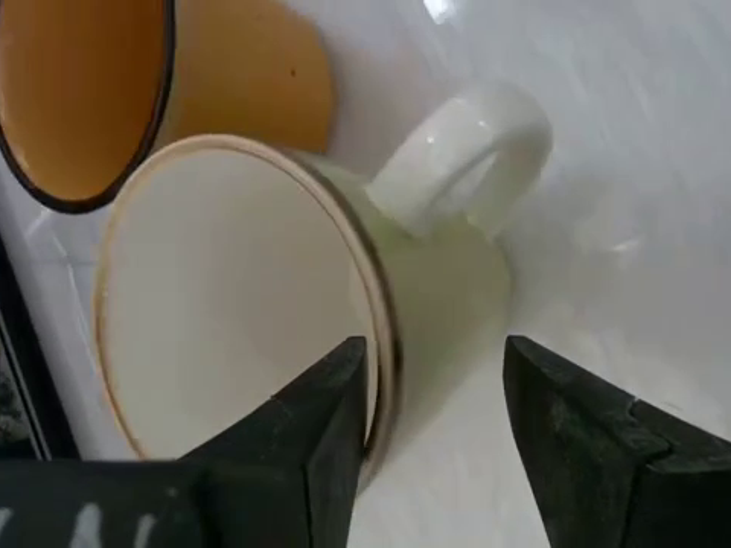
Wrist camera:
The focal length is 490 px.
the spot at pixel (x=623, y=430) depth value: 0.06 m.
the spot at pixel (x=223, y=410) depth value: 0.13 m.
the spot at pixel (x=719, y=501) depth value: 0.04 m.
the spot at pixel (x=567, y=405) depth value: 0.08 m.
the spot at pixel (x=98, y=50) depth value: 0.22 m.
the spot at pixel (x=236, y=183) depth value: 0.11 m.
